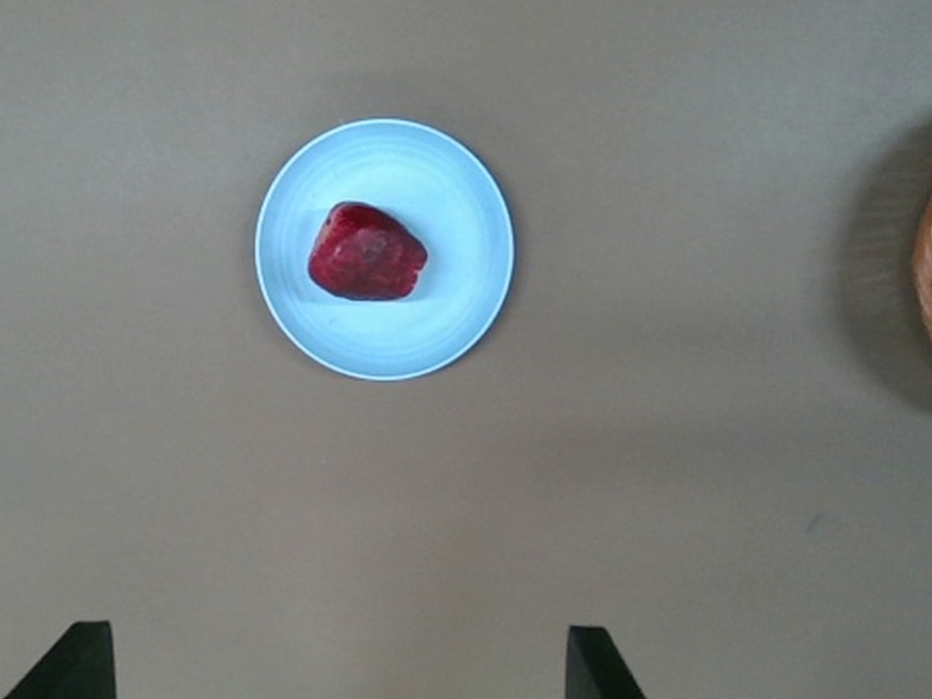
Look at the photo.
Query: To grasp the apple, what opening width is needed? Tell me briefly.
Result: The width of the apple is 8.0 centimeters.
Query: In three-dimensional space, how far apart are the apple at (367,252) and the blue plate at (452,313)? Answer in a sentence.
Result: From the apple to the blue plate it is 9.8 centimeters.
